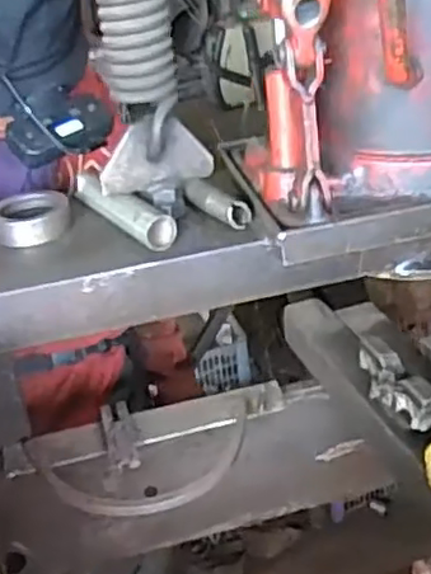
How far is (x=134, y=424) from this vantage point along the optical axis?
80.7 centimetres

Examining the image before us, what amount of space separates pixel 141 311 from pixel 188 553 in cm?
132.6

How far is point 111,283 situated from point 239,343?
168.4 centimetres

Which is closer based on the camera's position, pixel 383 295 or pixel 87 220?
pixel 87 220

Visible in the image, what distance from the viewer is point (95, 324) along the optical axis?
0.53 meters

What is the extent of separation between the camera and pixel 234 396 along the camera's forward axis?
0.83m

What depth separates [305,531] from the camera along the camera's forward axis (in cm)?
185.0

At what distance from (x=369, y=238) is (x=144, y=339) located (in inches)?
25.26

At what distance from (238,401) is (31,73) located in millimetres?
402

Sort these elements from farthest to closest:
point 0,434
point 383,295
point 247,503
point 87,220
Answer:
point 383,295 > point 247,503 > point 0,434 > point 87,220

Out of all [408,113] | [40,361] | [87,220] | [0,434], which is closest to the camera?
[408,113]

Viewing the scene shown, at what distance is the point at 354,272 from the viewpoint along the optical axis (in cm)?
56.2

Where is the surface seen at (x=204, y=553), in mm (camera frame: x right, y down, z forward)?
(-25, 583, 1741)

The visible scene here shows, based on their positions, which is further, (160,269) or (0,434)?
(0,434)

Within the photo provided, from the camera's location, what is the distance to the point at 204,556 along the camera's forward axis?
1747mm

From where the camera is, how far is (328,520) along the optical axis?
185.5 cm

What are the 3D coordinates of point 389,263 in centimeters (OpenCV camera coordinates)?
(13.1, -1.8, 56.9)

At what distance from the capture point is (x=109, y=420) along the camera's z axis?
81.2cm

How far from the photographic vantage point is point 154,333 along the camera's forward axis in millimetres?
1121

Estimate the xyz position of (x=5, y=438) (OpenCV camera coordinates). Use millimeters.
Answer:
(-216, 155, 800)

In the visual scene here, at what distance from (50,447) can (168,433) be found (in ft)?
0.40

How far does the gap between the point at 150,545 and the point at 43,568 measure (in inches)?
5.50

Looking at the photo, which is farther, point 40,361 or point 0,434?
point 40,361
